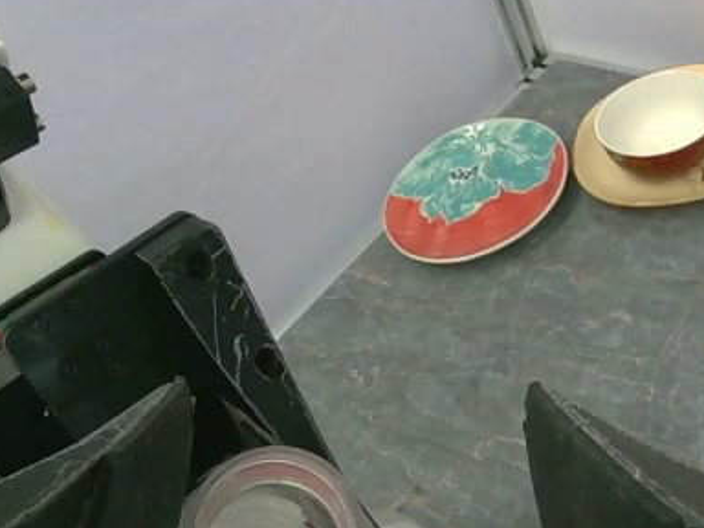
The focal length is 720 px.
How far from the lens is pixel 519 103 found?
905mm

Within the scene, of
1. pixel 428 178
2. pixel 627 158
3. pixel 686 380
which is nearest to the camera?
pixel 686 380

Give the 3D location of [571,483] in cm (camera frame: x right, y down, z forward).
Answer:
(3.5, 3.5, 11.3)

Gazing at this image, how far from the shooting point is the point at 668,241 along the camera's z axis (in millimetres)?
665

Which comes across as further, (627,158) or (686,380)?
(627,158)

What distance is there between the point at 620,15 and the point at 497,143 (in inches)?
7.78

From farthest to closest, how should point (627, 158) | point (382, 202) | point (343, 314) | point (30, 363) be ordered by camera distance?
point (382, 202) > point (343, 314) > point (627, 158) > point (30, 363)

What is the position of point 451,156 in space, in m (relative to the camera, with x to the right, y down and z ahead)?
(0.121, -0.128, 0.869)

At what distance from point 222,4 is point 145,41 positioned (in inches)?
3.47

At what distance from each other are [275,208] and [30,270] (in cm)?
66.9

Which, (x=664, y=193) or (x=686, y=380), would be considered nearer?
(x=686, y=380)

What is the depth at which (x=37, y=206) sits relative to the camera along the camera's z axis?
0.193m

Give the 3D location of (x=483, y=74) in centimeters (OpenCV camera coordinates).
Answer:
(17.5, -25.1, 96.1)

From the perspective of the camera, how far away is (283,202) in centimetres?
85.9

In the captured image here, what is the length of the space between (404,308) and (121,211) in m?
0.313

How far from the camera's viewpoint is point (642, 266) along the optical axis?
0.660 m

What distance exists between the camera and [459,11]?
0.903 m

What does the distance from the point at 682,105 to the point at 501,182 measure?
20.1 cm

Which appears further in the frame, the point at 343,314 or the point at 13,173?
the point at 343,314

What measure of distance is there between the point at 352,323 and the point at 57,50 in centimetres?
39.6

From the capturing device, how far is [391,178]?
3.082 feet

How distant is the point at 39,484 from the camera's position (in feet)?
0.304

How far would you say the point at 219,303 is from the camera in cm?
19.4
